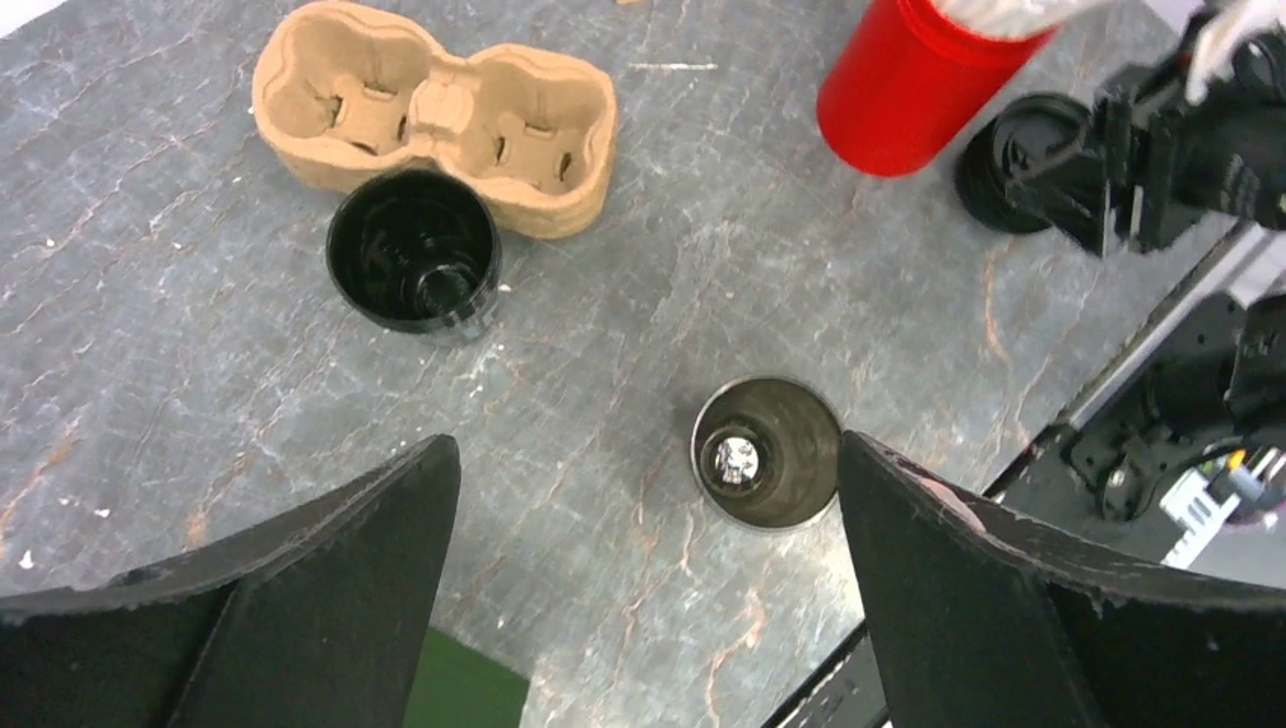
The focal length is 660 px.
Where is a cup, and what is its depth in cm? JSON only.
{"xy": [413, 238], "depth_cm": 40.2}
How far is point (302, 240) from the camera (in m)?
0.452
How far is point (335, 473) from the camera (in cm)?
42.3
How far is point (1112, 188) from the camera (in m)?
0.324
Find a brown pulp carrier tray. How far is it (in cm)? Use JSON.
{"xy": [372, 105], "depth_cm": 43.2}
